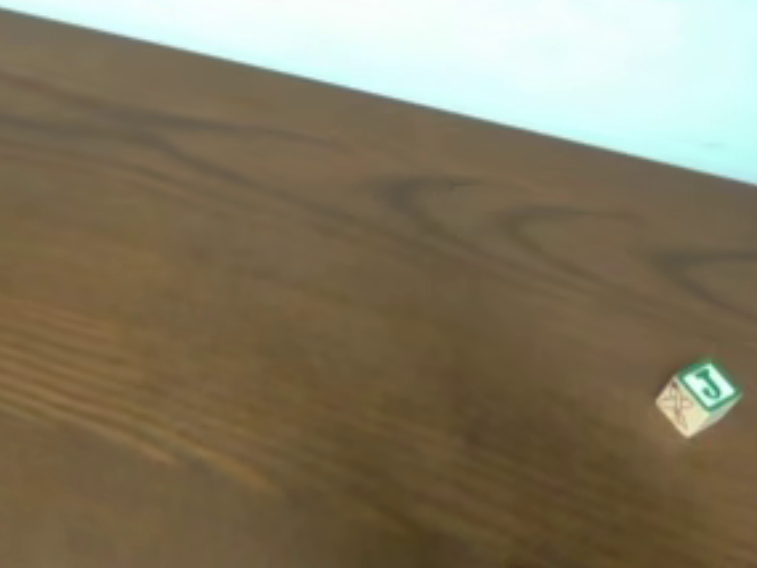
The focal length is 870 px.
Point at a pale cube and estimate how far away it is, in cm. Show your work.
Location: (702, 394)
Opposite edges: (673, 422), (722, 373)
Apparent span = √((722 - 673)² + (422 - 373)²) = 69 px
Actual span ≈ 4.0 cm
Distance from the camera = focal length × actual span / apparent span = 870 × 4.0 / 69 = 50.4 cm
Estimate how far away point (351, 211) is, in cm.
61.1
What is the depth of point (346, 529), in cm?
47.6
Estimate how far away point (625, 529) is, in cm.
48.5
